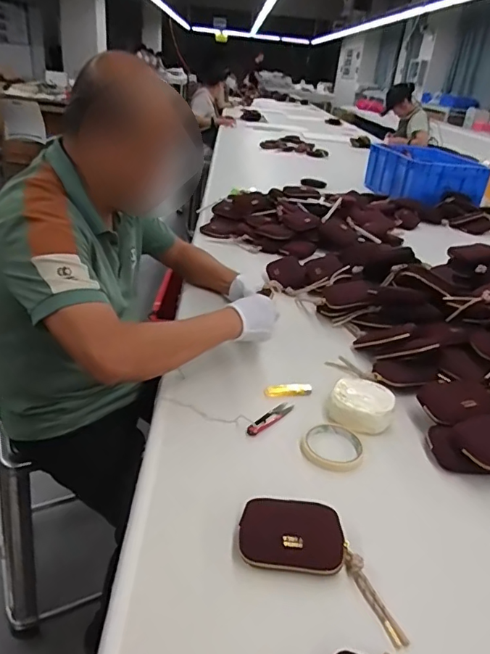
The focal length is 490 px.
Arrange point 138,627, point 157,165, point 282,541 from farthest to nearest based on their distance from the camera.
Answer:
1. point 157,165
2. point 282,541
3. point 138,627

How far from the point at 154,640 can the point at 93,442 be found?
70.9cm

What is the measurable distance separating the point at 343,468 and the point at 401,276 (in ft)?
1.72

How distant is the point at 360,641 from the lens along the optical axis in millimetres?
453

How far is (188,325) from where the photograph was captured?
76.4 centimetres

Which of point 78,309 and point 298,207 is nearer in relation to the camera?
point 78,309

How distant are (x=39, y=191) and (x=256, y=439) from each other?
1.766 feet

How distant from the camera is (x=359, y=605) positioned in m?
0.50

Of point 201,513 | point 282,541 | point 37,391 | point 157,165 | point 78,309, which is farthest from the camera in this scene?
point 157,165

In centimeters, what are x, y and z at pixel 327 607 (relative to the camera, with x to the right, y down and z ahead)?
(8.2, 27.8, 48.2)

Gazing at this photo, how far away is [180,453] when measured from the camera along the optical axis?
68.2 cm

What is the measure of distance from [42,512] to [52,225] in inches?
43.41

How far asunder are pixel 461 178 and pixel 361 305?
1.33 m

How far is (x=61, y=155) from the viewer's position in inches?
34.41

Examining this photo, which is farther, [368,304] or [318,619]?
[368,304]

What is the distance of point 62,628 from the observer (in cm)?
122.1

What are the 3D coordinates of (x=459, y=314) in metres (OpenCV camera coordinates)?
(0.420, -0.025, 0.952)

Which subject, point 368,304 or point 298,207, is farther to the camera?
point 298,207

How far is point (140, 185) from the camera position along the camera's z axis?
133.6cm

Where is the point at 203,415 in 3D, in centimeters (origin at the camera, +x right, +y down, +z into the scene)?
(-6.4, 13.7, 74.8)

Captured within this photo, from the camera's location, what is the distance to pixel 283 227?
5.048 feet

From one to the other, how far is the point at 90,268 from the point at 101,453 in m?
0.51

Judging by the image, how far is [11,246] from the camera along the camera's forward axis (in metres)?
0.79
